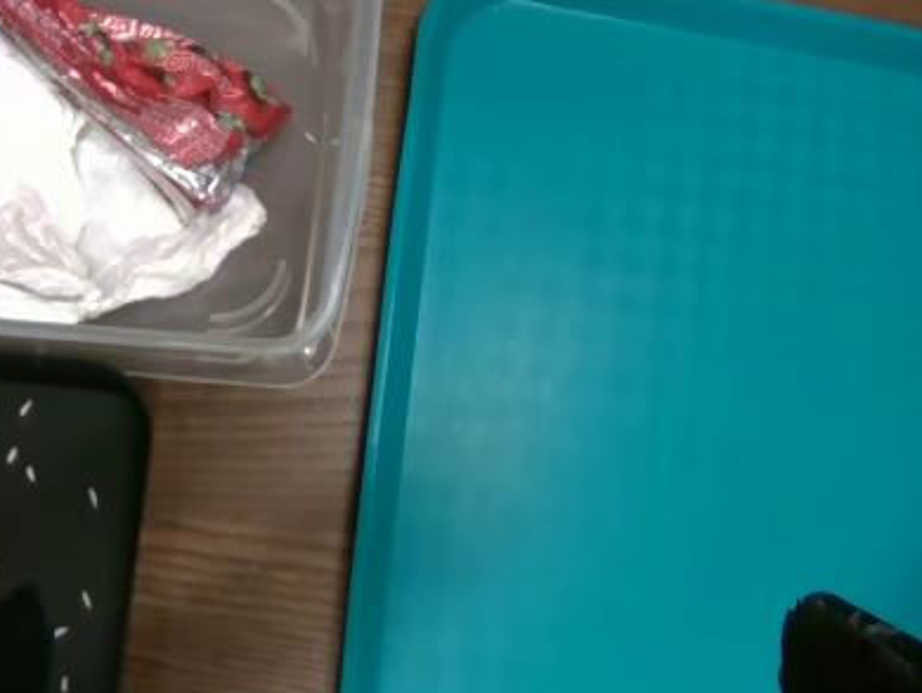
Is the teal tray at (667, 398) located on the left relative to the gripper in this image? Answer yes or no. no
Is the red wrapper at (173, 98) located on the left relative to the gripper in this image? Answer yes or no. yes
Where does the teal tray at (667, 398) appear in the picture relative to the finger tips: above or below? above
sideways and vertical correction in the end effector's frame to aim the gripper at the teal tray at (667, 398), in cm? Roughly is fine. right: 11 cm / down: 10 cm
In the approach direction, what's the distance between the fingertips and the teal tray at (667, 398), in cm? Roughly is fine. 23 cm
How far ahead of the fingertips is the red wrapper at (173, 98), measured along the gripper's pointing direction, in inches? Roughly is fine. 9 in
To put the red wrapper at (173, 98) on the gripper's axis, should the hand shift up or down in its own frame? up
